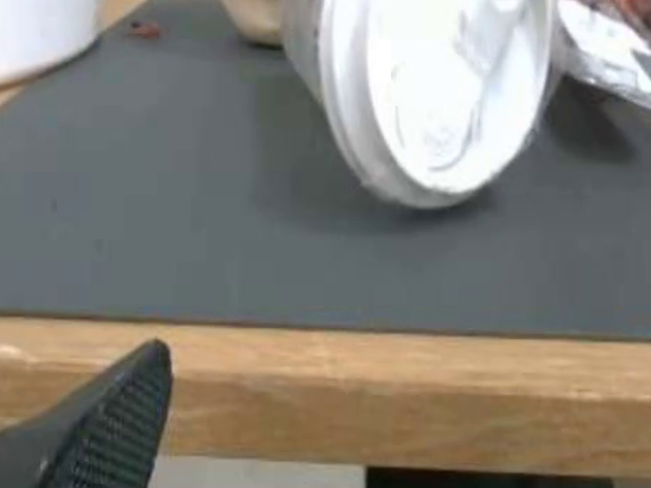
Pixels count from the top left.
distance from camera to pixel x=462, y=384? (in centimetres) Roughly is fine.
17 centimetres
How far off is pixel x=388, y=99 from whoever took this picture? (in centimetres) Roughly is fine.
22 centimetres
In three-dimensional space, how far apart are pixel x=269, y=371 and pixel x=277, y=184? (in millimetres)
103 millimetres
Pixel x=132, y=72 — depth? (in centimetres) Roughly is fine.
40 centimetres
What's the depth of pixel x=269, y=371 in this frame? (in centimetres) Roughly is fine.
18 centimetres
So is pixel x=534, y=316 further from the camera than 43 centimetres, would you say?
no
